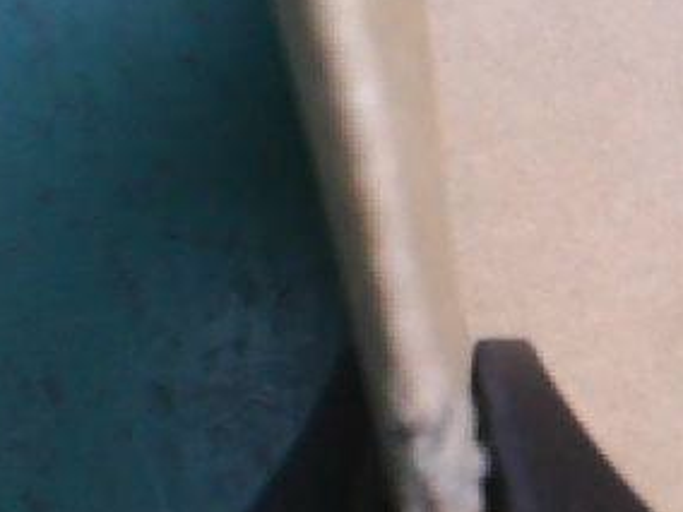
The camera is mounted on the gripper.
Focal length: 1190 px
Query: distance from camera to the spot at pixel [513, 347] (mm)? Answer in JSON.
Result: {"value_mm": 115}
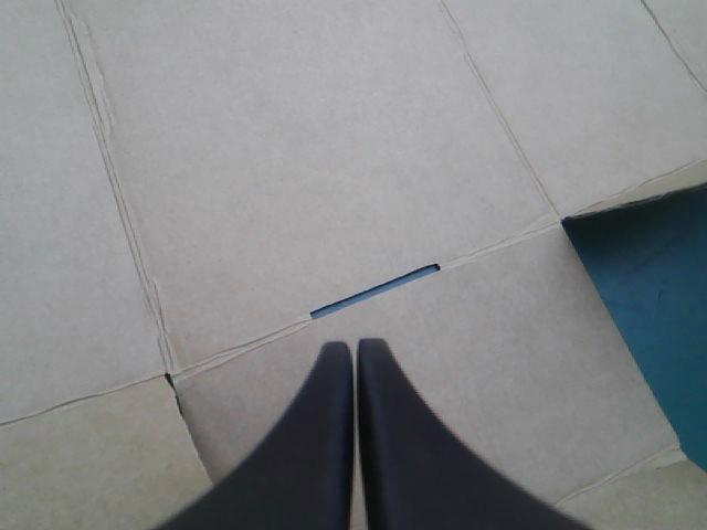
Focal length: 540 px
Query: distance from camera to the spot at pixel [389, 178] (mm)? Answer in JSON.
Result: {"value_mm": 288}
